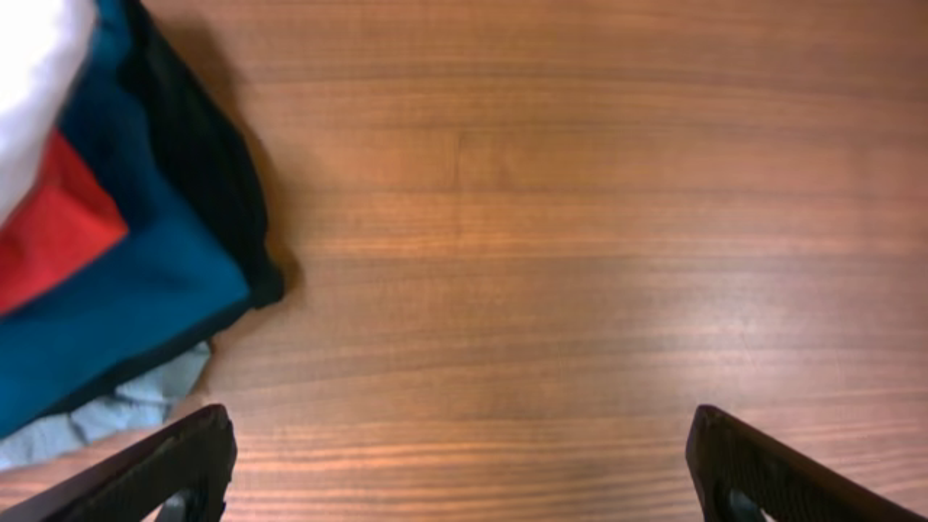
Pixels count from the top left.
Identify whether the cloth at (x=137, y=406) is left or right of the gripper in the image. left
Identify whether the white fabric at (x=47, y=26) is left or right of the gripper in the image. left
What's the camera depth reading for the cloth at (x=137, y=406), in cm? about 27cm
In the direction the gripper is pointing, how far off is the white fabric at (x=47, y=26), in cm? about 12cm
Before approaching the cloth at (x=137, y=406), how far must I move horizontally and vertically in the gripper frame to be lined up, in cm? left: 19cm, then down: 12cm
